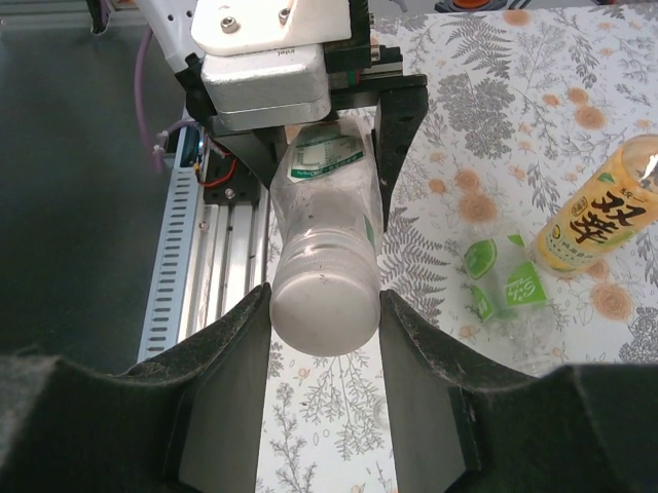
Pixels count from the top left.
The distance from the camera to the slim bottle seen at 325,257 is 14.1cm.
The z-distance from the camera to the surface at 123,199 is 52.0cm.
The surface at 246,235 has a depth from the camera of 49.0cm.
